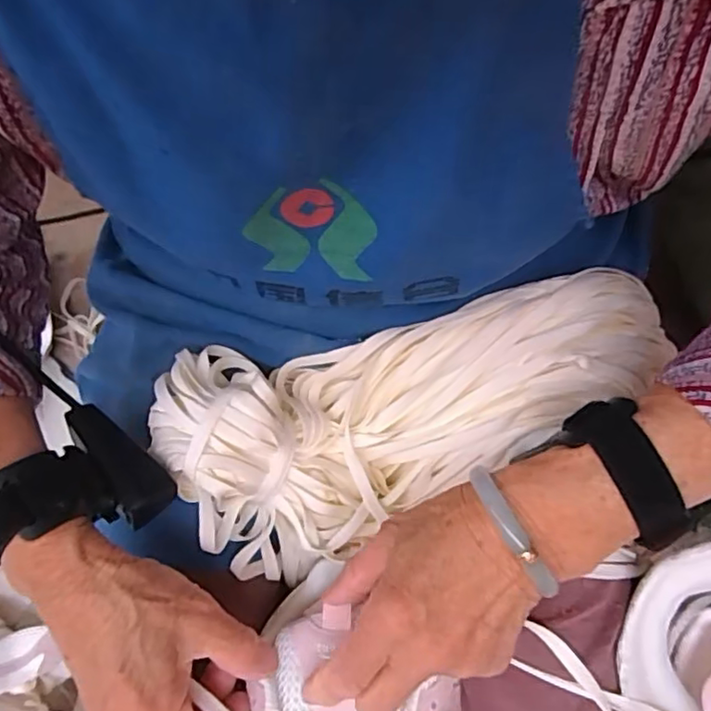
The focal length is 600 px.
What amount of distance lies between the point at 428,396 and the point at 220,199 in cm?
16.6

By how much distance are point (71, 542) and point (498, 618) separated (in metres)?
0.20

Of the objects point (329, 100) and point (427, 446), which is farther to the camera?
point (427, 446)

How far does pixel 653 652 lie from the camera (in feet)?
1.15

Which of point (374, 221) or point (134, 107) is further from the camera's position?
point (374, 221)

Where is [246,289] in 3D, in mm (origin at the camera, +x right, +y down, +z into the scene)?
(-62, -38, 344)

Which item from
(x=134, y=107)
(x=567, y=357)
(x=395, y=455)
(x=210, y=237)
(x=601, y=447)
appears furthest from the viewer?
(x=395, y=455)

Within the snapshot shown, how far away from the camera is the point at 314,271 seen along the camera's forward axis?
0.32m

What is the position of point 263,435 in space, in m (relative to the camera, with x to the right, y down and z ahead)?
(-0.053, 0.046, 0.349)

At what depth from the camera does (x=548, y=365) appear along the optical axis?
346 mm

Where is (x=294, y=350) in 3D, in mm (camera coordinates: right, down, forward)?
(-39, -3, 387)

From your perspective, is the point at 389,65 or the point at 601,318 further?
the point at 601,318

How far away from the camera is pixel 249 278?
33.2 centimetres

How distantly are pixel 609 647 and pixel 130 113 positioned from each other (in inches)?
13.81

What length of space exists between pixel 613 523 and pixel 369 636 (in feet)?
0.39

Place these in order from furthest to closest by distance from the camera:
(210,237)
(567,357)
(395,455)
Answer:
(395,455)
(567,357)
(210,237)

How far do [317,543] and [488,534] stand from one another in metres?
0.13

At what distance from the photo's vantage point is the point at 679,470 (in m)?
0.25

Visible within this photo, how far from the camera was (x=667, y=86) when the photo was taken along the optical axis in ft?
0.71

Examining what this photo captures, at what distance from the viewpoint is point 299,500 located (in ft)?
1.18

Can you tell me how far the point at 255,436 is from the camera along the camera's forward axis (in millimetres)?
347

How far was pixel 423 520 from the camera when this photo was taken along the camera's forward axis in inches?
11.21

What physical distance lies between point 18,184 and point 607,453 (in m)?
0.34
